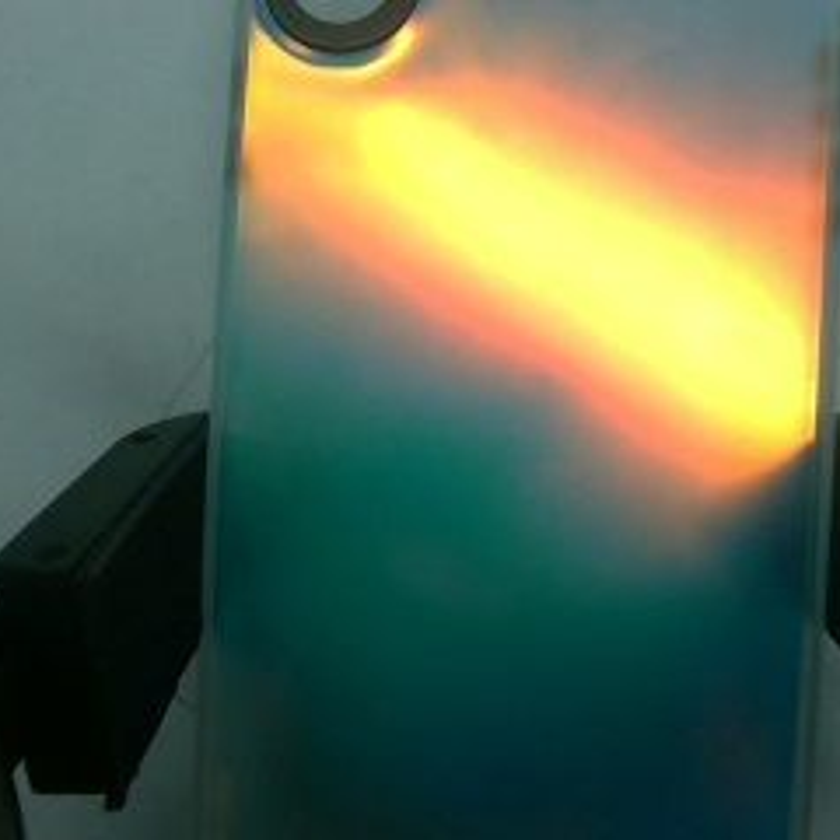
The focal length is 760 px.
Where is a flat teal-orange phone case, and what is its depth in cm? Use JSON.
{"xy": [519, 439], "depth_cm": 8.2}
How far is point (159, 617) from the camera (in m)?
0.072
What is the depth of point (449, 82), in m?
0.086
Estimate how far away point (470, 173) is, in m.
0.086
